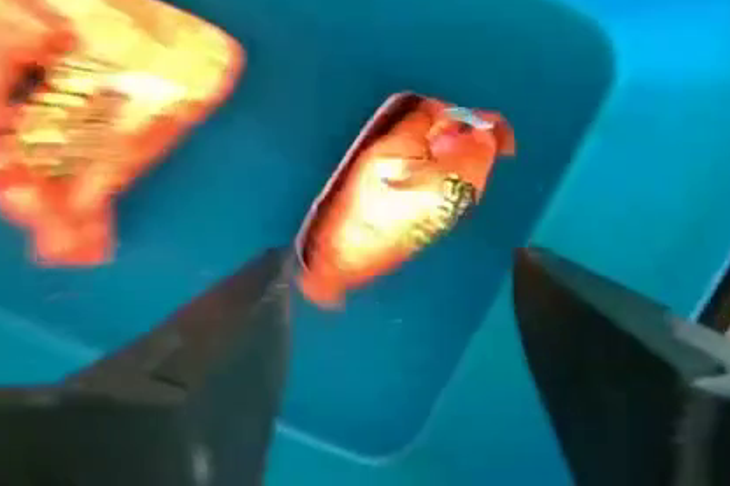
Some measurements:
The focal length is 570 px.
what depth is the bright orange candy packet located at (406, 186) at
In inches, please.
6.3 in

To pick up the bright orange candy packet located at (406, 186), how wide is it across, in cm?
3.6 cm

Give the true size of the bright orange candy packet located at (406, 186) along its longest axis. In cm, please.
7.4 cm

